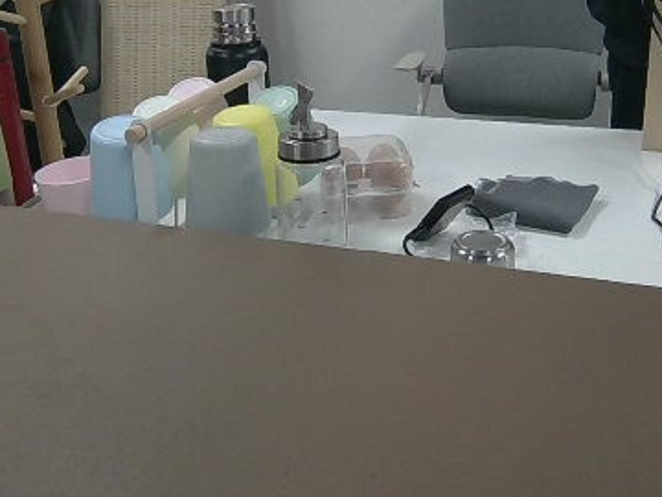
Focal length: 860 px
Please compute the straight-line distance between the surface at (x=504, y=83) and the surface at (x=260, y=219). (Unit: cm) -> 166.1 cm
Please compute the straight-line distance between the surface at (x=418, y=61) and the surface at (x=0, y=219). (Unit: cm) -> 166.1 cm
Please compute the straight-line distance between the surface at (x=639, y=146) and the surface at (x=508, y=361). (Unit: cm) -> 74.4 cm
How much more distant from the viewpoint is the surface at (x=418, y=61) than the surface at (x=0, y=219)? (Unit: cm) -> 151.2 cm
